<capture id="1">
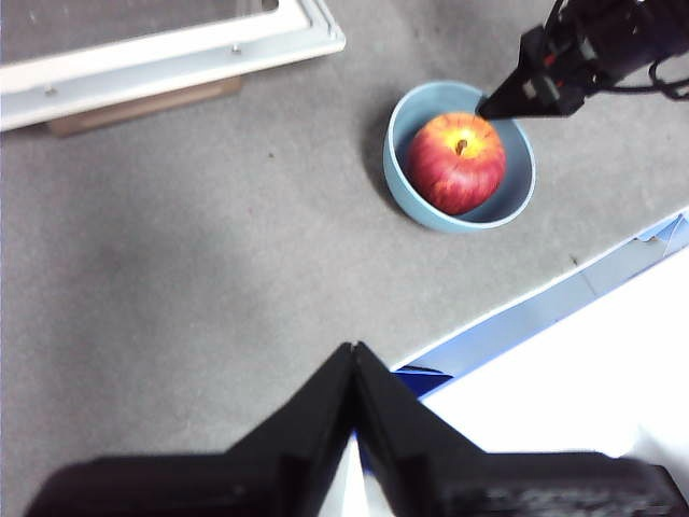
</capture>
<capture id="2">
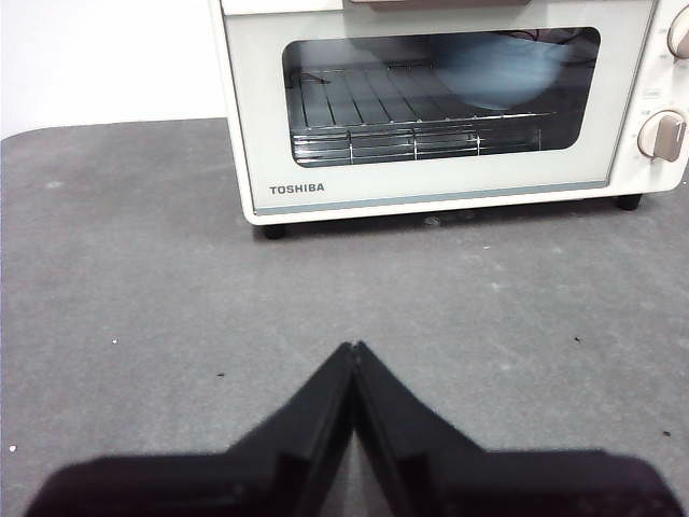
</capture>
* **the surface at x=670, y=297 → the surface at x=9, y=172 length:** 64.7 centimeters
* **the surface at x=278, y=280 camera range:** 36.0 centimeters
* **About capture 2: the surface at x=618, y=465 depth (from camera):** 5.5 centimeters
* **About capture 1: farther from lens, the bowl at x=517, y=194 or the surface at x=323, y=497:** The bowl at x=517, y=194
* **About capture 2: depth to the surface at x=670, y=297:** 33.4 centimeters
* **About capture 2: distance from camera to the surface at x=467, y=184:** 39.2 centimeters
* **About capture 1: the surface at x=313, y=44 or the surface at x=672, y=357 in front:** The surface at x=313, y=44
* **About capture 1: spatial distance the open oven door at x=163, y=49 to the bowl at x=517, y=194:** 26.9 centimeters
